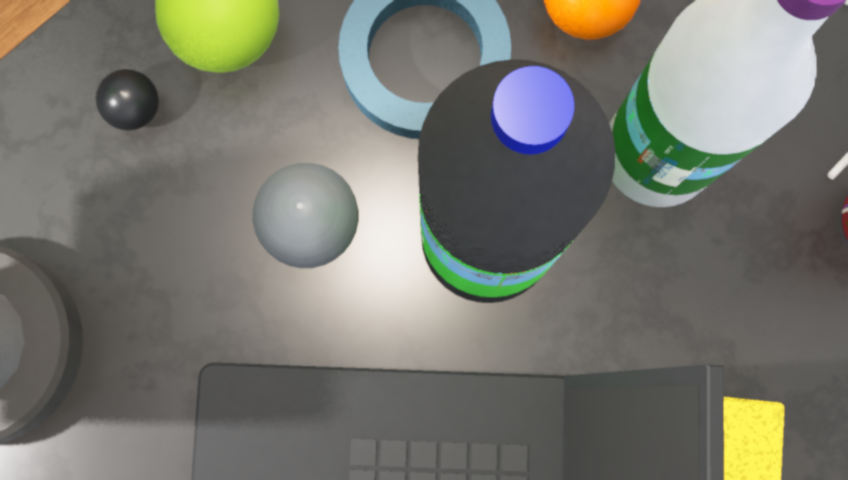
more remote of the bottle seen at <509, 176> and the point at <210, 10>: the point at <210, 10>
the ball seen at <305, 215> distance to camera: 64.1 cm
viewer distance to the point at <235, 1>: 65.9 cm
